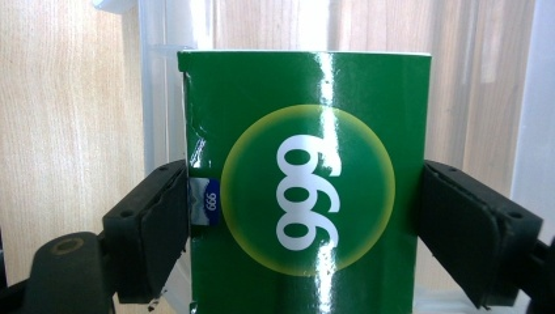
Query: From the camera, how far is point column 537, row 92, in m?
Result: 0.199m.
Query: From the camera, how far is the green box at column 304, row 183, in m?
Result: 0.083m.
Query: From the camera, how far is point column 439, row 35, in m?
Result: 0.190m.
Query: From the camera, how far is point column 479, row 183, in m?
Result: 0.076m.
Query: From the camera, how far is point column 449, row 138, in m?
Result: 0.200m.
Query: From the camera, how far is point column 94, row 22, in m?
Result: 0.179m.
